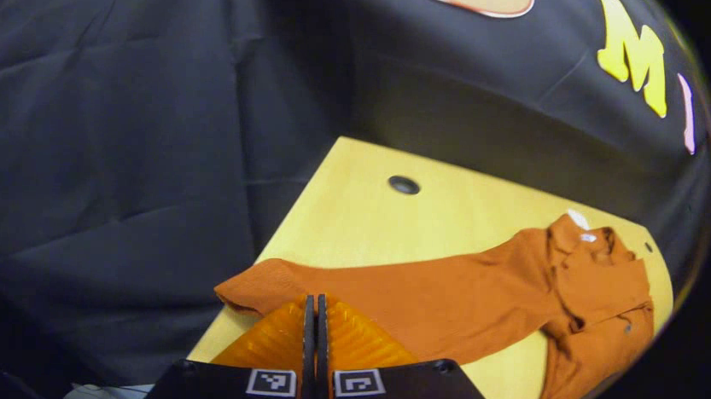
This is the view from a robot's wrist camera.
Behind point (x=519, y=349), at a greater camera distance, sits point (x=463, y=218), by 19.2 cm.
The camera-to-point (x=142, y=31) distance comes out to 24.0 cm.
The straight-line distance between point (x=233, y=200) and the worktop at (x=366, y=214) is 34.0 cm.
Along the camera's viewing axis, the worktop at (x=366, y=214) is 34.1 cm out.
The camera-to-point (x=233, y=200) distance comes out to 54.1 cm.
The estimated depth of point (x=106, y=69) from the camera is 22.8 cm.
